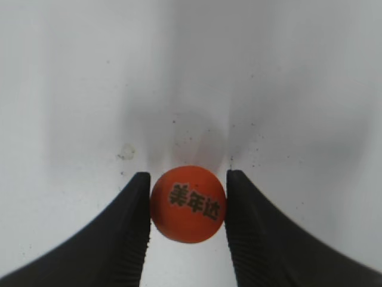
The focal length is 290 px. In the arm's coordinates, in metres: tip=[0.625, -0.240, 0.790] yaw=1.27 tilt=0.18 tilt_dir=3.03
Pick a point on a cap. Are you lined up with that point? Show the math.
Cap: at (189, 204)
Going straight down, the gripper lands at: (190, 195)
Error right in the picture ≈ -0.001 m
Error up in the picture ≈ 0.005 m (measured parallel to the ground, though from here the point appears below the landing spot)
Picture right, in the arm's axes = (cos(yaw), sin(yaw)) = (cos(1.27), sin(1.27)) = (0.296, 0.955)
Picture up, in the arm's axes = (-sin(yaw), cos(yaw)) = (-0.955, 0.296)
Move = error right · picture right + error up · picture up = -0.001 · (0.296, 0.955) + 0.005 · (-0.955, 0.296) = (-0.005, 0.001) m
New position = tip + move = (0.625, -0.240) + (-0.005, 0.001) = (0.620, -0.239) m
Distance to move = √((-0.005)² + 0.001²) = 0.005 m
Lined up (within 0.02 m)? 0.005 < 0.02, so yes
